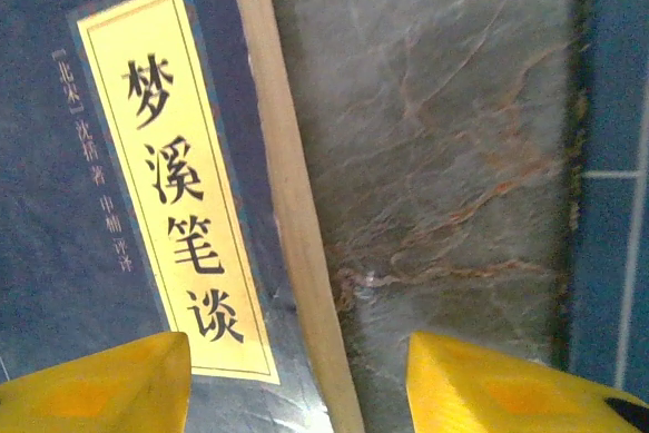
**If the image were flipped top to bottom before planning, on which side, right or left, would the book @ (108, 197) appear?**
Left

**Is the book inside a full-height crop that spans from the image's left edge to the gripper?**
Yes

